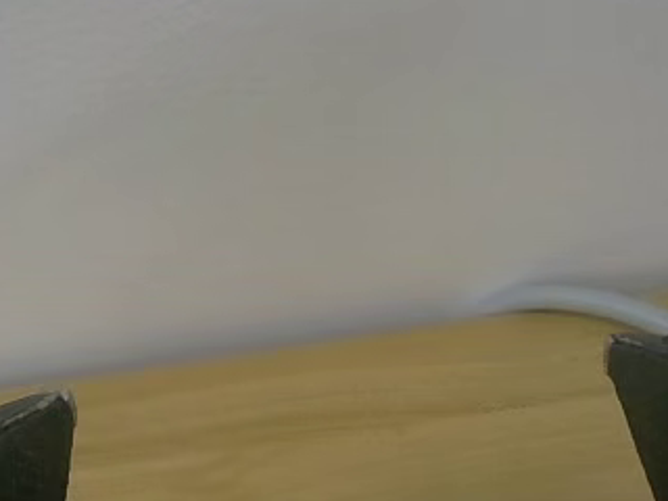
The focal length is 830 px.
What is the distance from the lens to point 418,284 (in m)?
0.290

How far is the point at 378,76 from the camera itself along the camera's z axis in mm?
246

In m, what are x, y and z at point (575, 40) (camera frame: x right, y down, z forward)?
(0.068, -0.059, 0.246)

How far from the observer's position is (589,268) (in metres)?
0.290

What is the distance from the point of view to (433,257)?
0.284 meters

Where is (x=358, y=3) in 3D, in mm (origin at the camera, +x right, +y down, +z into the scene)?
(6, -67, 235)

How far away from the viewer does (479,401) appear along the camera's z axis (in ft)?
0.816

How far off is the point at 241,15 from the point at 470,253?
0.109 metres

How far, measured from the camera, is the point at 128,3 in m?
0.231

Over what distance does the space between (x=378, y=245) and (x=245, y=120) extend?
0.205ft

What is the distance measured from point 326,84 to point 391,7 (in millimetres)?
28

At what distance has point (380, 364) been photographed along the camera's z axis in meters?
0.268

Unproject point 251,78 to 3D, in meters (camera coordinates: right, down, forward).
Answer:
(-0.024, -0.049, 0.244)

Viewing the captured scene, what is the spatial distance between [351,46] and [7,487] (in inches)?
7.37

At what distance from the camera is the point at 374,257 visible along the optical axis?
282mm

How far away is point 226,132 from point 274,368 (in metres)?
0.079

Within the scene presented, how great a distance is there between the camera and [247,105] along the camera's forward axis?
0.248m
